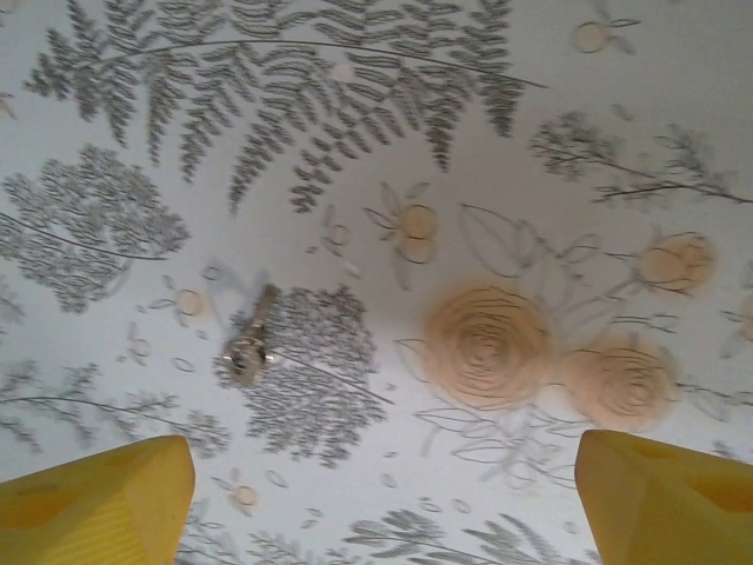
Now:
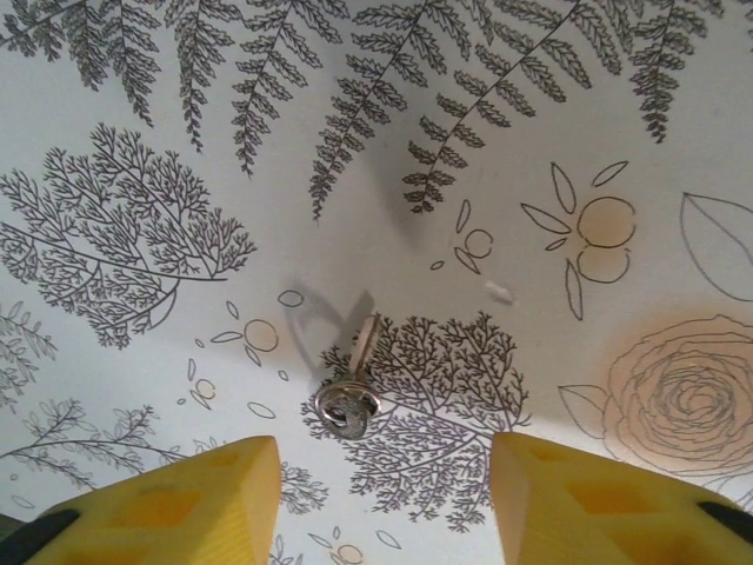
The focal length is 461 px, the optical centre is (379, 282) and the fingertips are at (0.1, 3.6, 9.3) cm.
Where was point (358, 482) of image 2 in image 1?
[253, 426]
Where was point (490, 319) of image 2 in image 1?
[347, 289]
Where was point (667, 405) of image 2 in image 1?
[467, 354]
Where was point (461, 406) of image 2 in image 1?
[330, 358]
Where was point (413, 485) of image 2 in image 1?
[295, 427]
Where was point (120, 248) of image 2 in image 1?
[89, 234]
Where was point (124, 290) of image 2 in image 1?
[87, 266]
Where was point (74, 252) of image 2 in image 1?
[53, 236]
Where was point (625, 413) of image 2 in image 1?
[440, 361]
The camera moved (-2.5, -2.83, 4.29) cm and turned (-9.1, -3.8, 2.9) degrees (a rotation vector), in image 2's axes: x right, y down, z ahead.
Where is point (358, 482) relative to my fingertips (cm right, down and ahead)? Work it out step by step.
Match in image 1: (253, 426)
Lens distortion: small
Corrected for the turn = (253, 426) rotated by (9.1, 3.8, -2.9) degrees = (294, 352)
Shift in y = 352 - 482 = -130 px
Pixels from centre = 352 - 282 = 70 px
Depth = (focal length × move down - pixels from centre × move ahead) / shift = (461 × (-2.83) - 70 × 4.29) / (-130) = (-1304.63 - 300.3) / (-130) = -1604.93 / (-130) = 12.3 cm
Right of the camera = (x - centre x) × depth / focal length = (358 - 379) × 12.3 / 461 = -0.6 cm
Down from the camera = (y - centre y) × depth / focal length = (482 - 282) × 12.3 / 461 = 5.3 cm
Offset = (right, down, depth) - fingertips = (-0.6, 5.3, 12.3) - (0.1, 3.6, 9.3) = (-0.7, 1.7, 3.0) cm
Between the fingers? no
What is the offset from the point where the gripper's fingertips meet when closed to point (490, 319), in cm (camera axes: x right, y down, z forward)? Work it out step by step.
Match in image 1: (347, 289)
Lens distortion: small
Corrected for the turn = (347, 289) rotated by (9.1, 3.8, -2.9) degrees = (376, 216)
Shift in x = 376 - 490 = -114 px
Pixels from centre = 376 - 379 = -3 px
Depth = (focal length × move right - pixels from centre × move ahead) / shift = (461 × (-2.5) - (-3) × 4.29) / (-114) = (-1152.5 - (-12.87)) / (-114) = -1139.63 / (-114) = 10.0 cm
Right of the camera = (x - centre x) × depth / focal length = (490 - 379) × 10.0 / 461 = 2.4 cm
Down from the camera = (y - centre y) × depth / focal length = (319 - 282) × 10.0 / 461 = 0.8 cm
Offset = (right, down, depth) - fingertips = (2.4, 0.8, 10.0) - (0.1, 3.6, 9.3) = (2.3, -2.8, 0.7) cm
Between the fingers? no
